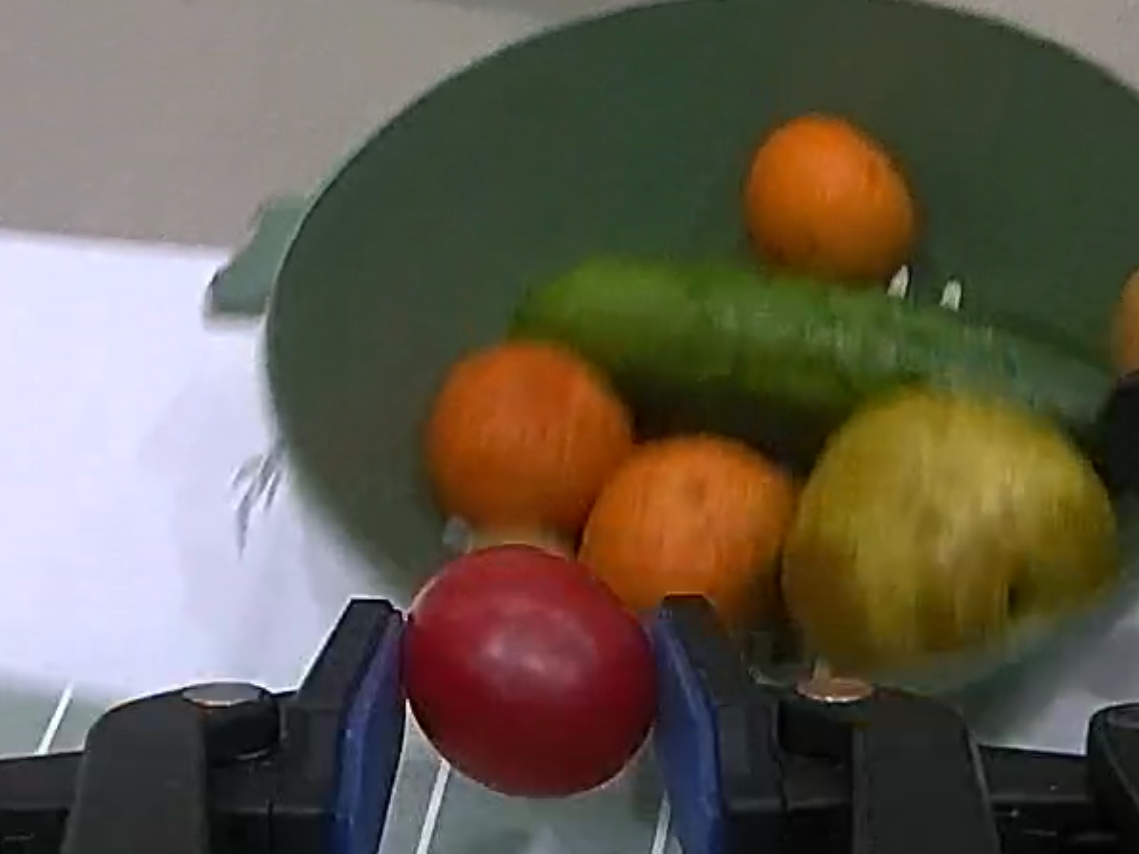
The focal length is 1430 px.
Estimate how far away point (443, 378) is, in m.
0.32
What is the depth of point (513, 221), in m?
0.34
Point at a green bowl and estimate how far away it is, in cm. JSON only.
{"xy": [613, 133], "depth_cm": 34.1}
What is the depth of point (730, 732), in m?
0.11
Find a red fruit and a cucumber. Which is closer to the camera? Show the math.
Red fruit: pixel (529, 669), depth ≈ 13.2 cm
Cucumber: pixel (795, 349), depth ≈ 30.1 cm
Depths: 13.2 < 30.1
Closer to the camera: red fruit
